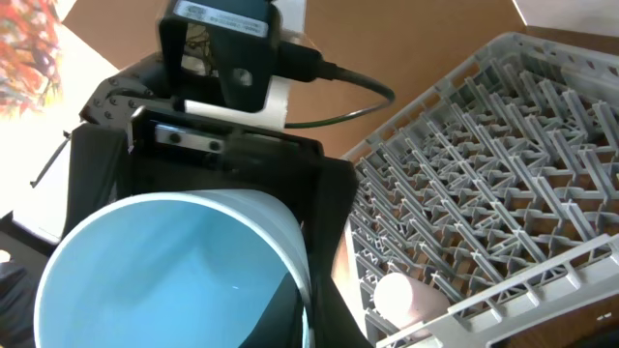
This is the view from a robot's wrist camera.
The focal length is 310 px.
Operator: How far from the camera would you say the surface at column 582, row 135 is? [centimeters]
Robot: 44.9 centimeters
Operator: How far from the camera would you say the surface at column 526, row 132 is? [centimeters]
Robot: 50.9 centimeters
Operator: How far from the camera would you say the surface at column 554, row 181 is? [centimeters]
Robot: 44.3 centimeters
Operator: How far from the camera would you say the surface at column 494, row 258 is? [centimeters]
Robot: 42.2 centimeters
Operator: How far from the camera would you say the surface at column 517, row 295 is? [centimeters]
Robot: 32.5 centimeters
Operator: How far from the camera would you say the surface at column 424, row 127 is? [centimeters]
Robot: 70.6 centimeters
